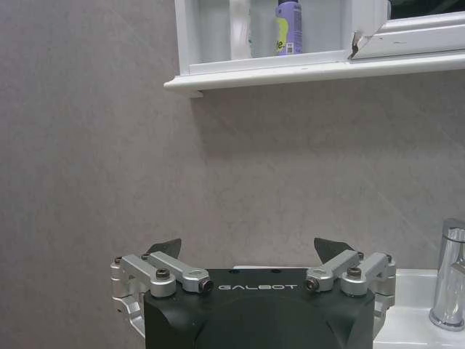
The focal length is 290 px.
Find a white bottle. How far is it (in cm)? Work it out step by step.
Position in the image: (244, 52)
Opposite edges: (230, 29), (250, 29)
Apparent span = 250 − 230 = 20 px
Physical span ≈ 3.3 cm
Depth = focal length × physical span / apparent span = 290 × 3.3 / 20 = 47.9 cm
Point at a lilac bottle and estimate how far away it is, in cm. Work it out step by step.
Position in the image: (294, 32)
Opposite edges: (278, 27), (301, 27)
Apparent span = 301 − 278 = 23 px
Physical span ≈ 3.9 cm
Depth = focal length × physical span / apparent span = 290 × 3.9 / 23 = 49.2 cm
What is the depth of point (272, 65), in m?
0.45
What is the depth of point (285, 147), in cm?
56.1
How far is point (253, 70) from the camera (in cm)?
45.3
